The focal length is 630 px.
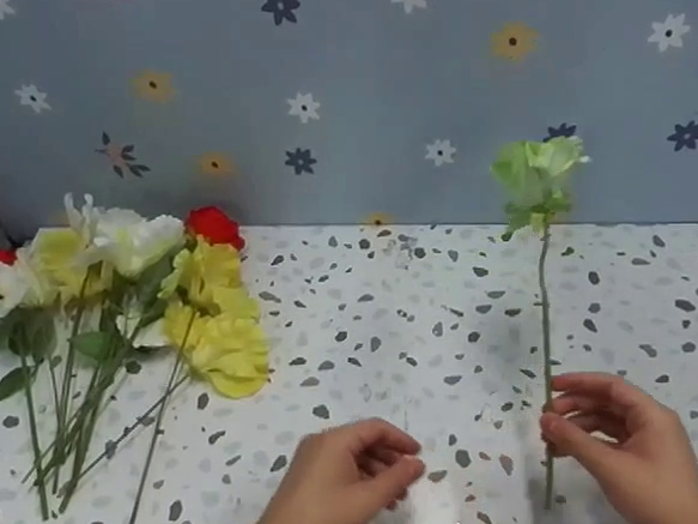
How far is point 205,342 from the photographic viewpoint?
66.7cm

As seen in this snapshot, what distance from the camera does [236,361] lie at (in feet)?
2.172

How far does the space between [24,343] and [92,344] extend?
0.305 ft

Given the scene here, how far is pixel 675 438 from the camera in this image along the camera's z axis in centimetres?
44.2

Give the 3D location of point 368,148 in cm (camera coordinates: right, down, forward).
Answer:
(2.2, -13.1, 74.4)

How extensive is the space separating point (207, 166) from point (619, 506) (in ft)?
1.875

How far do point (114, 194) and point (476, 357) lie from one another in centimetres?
49.4

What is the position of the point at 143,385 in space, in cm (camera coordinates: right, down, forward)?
(-22.5, 13.6, 67.8)

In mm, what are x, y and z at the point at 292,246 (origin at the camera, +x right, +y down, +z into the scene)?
(-73, -19, 805)

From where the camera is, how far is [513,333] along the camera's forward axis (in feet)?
2.260

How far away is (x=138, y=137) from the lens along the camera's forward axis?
29.82 inches

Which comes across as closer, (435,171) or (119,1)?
(119,1)

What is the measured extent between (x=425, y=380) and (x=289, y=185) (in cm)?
29.8

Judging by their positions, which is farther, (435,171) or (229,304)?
(435,171)

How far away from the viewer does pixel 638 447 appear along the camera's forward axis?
0.443m

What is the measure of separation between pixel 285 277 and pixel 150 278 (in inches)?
6.24

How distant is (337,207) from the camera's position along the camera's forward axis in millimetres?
816

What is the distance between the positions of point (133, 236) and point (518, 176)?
41.8 cm

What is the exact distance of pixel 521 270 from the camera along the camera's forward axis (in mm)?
750

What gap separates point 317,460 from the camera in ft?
1.480
